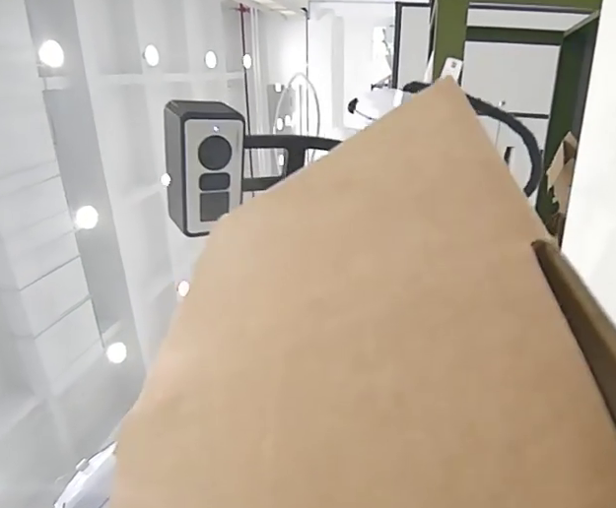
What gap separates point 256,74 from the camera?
20.982 ft

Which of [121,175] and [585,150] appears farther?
[121,175]

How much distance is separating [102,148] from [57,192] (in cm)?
61.0

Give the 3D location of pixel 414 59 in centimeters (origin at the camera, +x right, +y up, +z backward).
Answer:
(33.0, 60.9, -146.3)

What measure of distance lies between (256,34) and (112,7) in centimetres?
184.8

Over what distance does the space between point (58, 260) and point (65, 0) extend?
7.185 feet

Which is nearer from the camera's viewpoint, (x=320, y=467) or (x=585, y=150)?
(x=320, y=467)

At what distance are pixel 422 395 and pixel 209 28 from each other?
21.625 feet

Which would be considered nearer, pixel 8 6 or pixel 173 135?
pixel 173 135

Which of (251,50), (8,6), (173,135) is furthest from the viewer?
(251,50)

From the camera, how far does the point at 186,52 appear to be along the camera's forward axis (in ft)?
18.578

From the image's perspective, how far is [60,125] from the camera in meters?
4.659

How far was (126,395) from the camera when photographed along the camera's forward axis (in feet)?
16.891

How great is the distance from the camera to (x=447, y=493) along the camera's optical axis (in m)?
0.060

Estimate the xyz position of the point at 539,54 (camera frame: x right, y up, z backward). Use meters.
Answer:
(0.504, 0.445, -0.988)

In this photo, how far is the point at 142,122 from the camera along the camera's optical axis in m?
5.219

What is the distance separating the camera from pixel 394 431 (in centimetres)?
7.0

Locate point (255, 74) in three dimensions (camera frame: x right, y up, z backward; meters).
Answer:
(-0.648, 2.347, -6.421)

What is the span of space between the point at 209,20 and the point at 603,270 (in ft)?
20.806

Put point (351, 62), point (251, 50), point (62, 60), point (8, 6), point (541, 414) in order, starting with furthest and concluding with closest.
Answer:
point (251, 50) → point (351, 62) → point (62, 60) → point (8, 6) → point (541, 414)

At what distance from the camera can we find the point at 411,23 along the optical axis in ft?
4.712

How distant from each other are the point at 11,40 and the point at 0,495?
3.634 m

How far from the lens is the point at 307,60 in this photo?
595.1 centimetres
